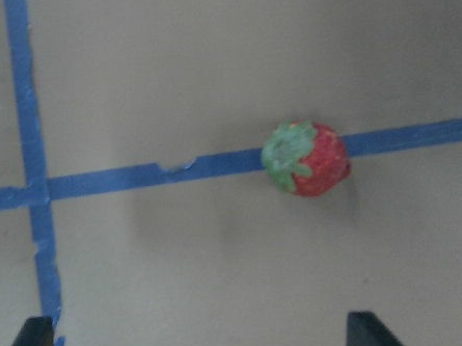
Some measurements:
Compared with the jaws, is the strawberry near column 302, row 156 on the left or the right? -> Right, that's it.
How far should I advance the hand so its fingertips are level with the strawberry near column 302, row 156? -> 3.1 cm from the fingertips.
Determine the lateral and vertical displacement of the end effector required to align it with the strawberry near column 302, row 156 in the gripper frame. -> Shift 4.2 cm to the right and 5.3 cm up.
